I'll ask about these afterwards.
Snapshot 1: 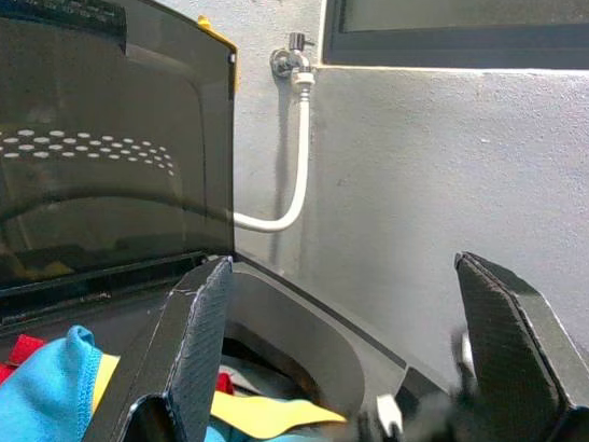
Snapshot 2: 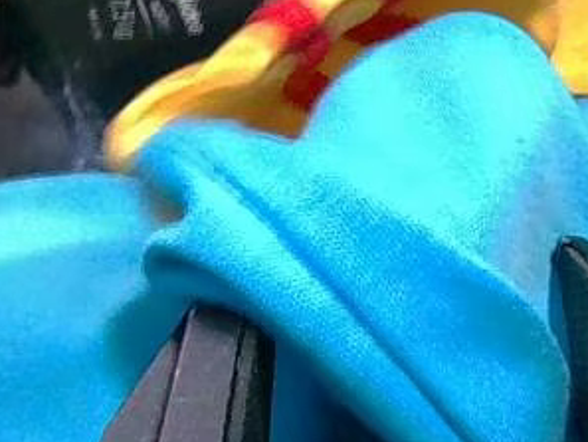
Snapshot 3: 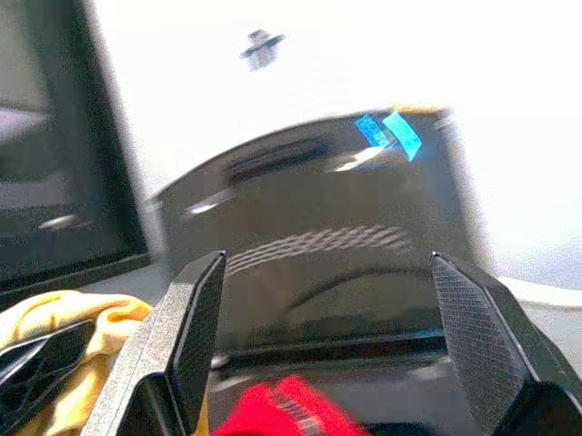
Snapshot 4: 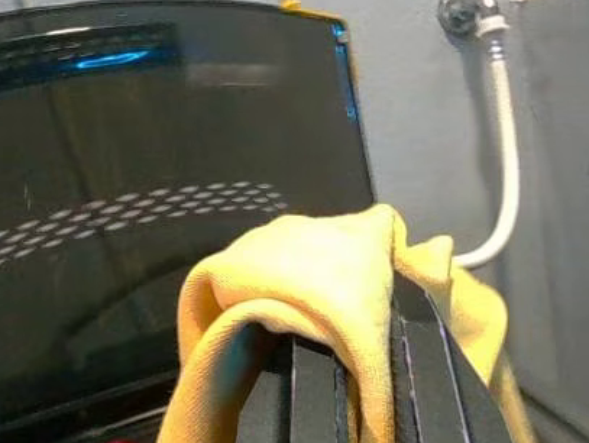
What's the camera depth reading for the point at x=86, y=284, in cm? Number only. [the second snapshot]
12.8
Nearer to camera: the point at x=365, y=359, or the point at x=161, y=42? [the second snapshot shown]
point at x=365, y=359
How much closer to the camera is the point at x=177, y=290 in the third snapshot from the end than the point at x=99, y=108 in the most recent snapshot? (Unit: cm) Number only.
35.4
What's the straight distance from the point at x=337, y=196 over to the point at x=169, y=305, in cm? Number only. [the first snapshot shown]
82.3
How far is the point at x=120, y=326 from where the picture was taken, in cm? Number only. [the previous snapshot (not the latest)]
16.4
